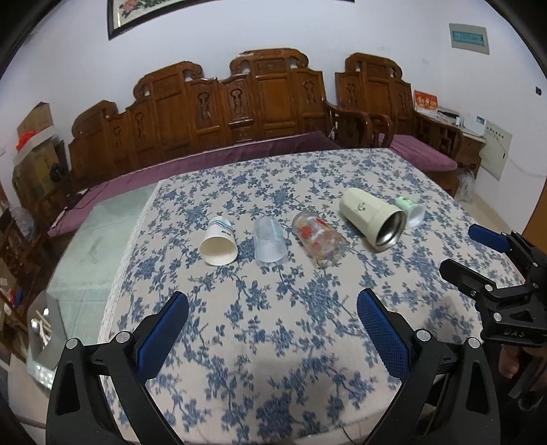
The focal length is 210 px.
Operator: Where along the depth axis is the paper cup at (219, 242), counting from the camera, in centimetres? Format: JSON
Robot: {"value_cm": 37.0}
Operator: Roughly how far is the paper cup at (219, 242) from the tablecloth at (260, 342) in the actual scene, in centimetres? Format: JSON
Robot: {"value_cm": 18.7}
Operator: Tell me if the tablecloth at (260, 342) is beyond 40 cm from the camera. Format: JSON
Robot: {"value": false}
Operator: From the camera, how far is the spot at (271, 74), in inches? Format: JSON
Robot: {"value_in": 43.3}
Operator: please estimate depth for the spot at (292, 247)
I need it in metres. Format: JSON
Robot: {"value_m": 0.416}
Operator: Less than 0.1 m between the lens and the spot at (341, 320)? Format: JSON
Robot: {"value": false}
